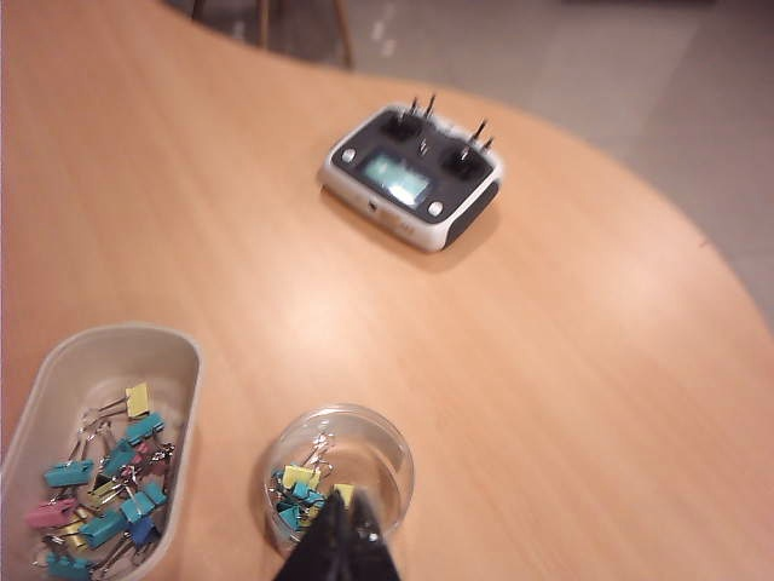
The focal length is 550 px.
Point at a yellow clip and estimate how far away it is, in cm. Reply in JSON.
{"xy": [138, 402], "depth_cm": 42.3}
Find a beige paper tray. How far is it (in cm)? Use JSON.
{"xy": [87, 372], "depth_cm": 42.4}
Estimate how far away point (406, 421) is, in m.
0.458
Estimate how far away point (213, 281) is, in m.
0.519
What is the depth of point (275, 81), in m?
0.717
